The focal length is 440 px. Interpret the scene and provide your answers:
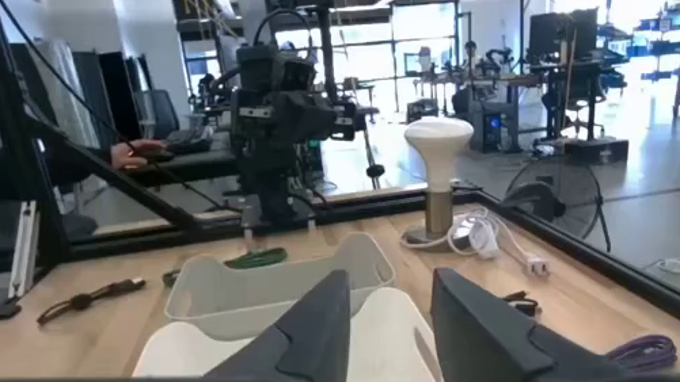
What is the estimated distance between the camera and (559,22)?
4.285 metres

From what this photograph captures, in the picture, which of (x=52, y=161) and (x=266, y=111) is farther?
(x=52, y=161)

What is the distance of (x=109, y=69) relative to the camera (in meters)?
5.060

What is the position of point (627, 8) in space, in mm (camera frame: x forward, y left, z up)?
(4722, -3111, 1970)

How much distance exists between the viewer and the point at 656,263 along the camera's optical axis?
2.205 m

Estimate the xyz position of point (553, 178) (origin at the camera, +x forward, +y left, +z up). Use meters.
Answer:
(2.396, -1.177, 0.071)

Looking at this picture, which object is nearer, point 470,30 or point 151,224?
point 151,224

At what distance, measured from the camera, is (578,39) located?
429.3 centimetres

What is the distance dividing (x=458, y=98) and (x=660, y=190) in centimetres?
233.2

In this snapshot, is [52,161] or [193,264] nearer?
[193,264]

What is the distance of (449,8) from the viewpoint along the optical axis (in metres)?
4.811

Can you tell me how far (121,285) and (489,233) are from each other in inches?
19.53

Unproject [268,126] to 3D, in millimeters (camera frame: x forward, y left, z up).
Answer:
(585, 94, 84)

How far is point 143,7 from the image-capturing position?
15.841 ft

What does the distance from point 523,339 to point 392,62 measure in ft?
16.508

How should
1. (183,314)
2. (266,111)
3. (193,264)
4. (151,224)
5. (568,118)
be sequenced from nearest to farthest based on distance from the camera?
1. (183,314)
2. (193,264)
3. (266,111)
4. (151,224)
5. (568,118)

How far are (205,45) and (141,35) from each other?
69.2 cm

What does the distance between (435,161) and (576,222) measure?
209.3 centimetres

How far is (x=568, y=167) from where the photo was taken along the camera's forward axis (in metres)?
2.455

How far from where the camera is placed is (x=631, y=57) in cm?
474.9

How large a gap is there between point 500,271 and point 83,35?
215.85 inches

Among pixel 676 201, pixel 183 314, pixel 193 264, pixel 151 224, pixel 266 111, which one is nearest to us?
pixel 183 314

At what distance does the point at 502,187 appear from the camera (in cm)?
378.8
